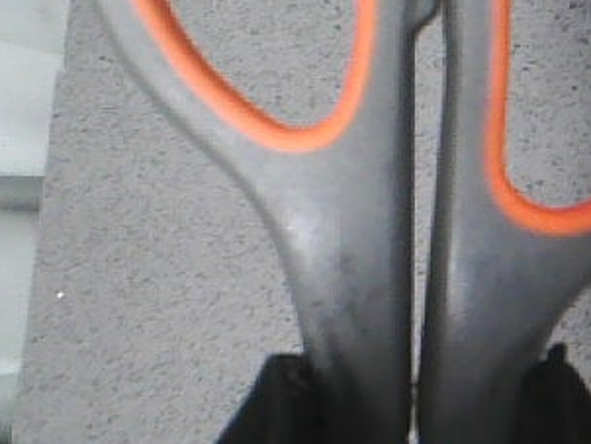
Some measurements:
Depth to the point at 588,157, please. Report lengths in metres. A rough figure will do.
~0.37 metres.
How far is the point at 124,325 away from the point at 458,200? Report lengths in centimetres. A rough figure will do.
~44 centimetres.
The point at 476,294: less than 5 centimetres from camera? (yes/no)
No.
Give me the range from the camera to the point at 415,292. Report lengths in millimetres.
~296 millimetres.
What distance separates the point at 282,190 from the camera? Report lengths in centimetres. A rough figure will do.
~11 centimetres.
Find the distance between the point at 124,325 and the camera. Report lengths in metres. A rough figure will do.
~0.53 metres.
